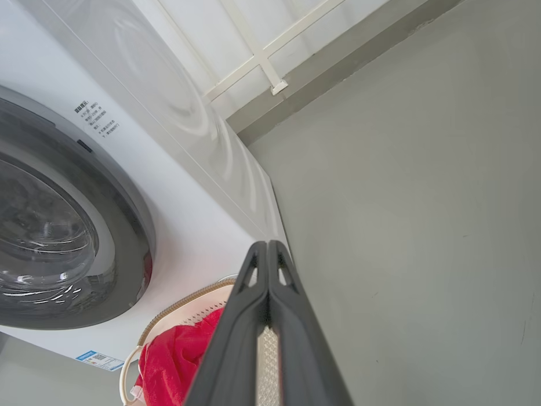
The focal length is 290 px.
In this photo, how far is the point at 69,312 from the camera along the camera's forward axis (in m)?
0.539

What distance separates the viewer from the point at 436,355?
410 mm

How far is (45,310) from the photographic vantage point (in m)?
0.533

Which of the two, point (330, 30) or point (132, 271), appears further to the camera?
point (330, 30)

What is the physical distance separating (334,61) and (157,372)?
3.957 feet

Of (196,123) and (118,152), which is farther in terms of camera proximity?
(196,123)

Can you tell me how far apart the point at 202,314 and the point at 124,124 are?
1.378 ft

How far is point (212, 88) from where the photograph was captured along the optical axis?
1.298 meters

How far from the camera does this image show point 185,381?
1.451 ft

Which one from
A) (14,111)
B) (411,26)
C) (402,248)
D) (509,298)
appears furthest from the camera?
(411,26)

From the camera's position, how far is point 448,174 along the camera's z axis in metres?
0.622

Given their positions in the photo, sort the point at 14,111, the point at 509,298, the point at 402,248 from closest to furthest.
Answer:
the point at 14,111
the point at 509,298
the point at 402,248

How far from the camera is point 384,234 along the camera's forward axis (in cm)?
60.9

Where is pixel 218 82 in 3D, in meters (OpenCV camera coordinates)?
(-0.235, -0.533, 1.307)

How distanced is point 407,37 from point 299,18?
0.435 metres

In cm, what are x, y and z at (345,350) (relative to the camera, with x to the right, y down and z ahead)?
(13.1, 25.9, 48.6)

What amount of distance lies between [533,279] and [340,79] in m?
1.016

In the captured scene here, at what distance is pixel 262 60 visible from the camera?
1.246m

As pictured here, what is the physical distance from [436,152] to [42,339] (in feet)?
3.358

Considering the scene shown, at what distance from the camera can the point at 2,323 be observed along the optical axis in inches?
20.58

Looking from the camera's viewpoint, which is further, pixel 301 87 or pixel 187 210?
pixel 301 87

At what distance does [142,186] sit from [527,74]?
0.874 m

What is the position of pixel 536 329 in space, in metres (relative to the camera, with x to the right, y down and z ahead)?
(0.354, 0.168, 0.367)
